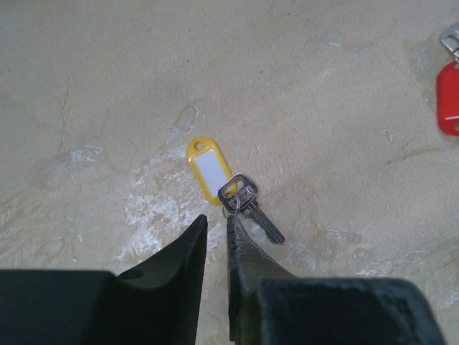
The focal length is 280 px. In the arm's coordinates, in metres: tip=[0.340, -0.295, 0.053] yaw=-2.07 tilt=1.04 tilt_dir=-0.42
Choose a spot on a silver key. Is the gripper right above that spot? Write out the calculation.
Silver key: pixel (241, 201)
Going straight down, the gripper lands at: (226, 223)
Offset right in the picture ≈ 0.009 m
Offset up in the picture ≈ 0.014 m
Picture right, in the arm's axes = (cos(yaw), sin(yaw)) = (cos(-2.07), sin(-2.07)) = (-0.479, -0.878)
Picture up, in the arm's axes = (-sin(yaw), cos(yaw)) = (0.878, -0.479)
Move = offset right · picture right + offset up · picture up = 0.009 · (-0.479, -0.878) + 0.014 · (0.878, -0.479) = (0.008, -0.015) m
Goal = tip + move = (0.340, -0.295) + (0.008, -0.015) = (0.348, -0.310) m
Distance to move = √(0.008² + (-0.015)²) = 0.017 m
Lined up (within 0.02 m)? 0.017 < 0.02, so yes
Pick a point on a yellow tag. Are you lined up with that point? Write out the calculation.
Yellow tag: pixel (204, 157)
Going straight down, the gripper lands at: (226, 223)
Offset right in the picture ≈ -0.015 m
Offset up in the picture ≈ 0.044 m
Picture right, in the arm's axes = (cos(yaw), sin(yaw)) = (cos(-2.07), sin(-2.07)) = (-0.479, -0.878)
Picture up, in the arm's axes = (-sin(yaw), cos(yaw)) = (0.878, -0.479)
Move = offset right · picture right + offset up · picture up = -0.015 · (-0.479, -0.878) + 0.044 · (0.878, -0.479) = (0.046, -0.008) m
Goal = tip + move = (0.340, -0.295) + (0.046, -0.008) = (0.386, -0.303) m
Distance to move = √(0.046² + (-0.008)²) = 0.047 m
Lined up (within 0.02 m)? 0.047 ≥ 0.02, so no
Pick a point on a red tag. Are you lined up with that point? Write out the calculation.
Red tag: pixel (447, 118)
Going straight down, the gripper lands at: (226, 223)
Offset right in the picture ≈ 0.138 m
Offset up in the picture ≈ 0.064 m
Picture right, in the arm's axes = (cos(yaw), sin(yaw)) = (cos(-2.07), sin(-2.07)) = (-0.479, -0.878)
Picture up, in the arm's axes = (-sin(yaw), cos(yaw)) = (0.878, -0.479)
Move = offset right · picture right + offset up · picture up = 0.138 · (-0.479, -0.878) + 0.064 · (0.878, -0.479) = (-0.010, -0.152) m
Goal = tip + move = (0.340, -0.295) + (-0.010, -0.152) = (0.330, -0.447) m
Distance to move = √((-0.010)² + (-0.152)²) = 0.152 m
Lined up (within 0.02 m)? 0.152 ≥ 0.02, so no
